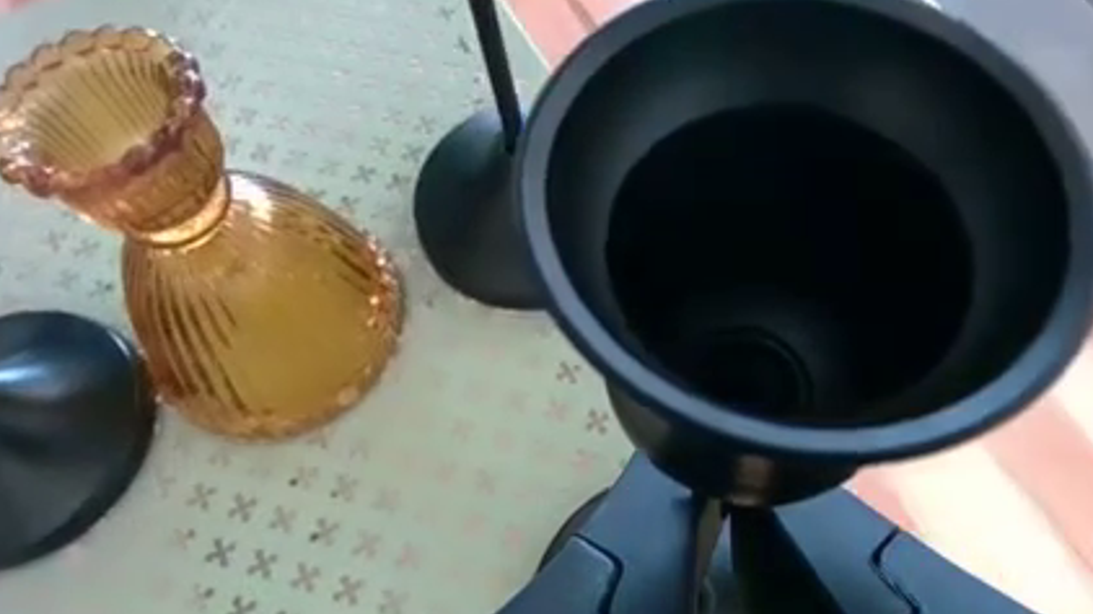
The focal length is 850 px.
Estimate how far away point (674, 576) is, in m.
0.068
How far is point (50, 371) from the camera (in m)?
0.206
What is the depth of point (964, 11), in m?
1.626
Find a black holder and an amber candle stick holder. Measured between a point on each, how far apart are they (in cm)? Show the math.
Black holder: pixel (9, 433), depth ≈ 19.6 cm
Amber candle stick holder: pixel (262, 286), depth ≈ 19.6 cm
Difference in the image plane ≈ 6.9 cm
Depth difference = 19.6 − 19.6 = 0.0 cm
Distance = √(difference in the image plane² + depth difference²) = √(6.9² + 0.0²) = 6.9 cm
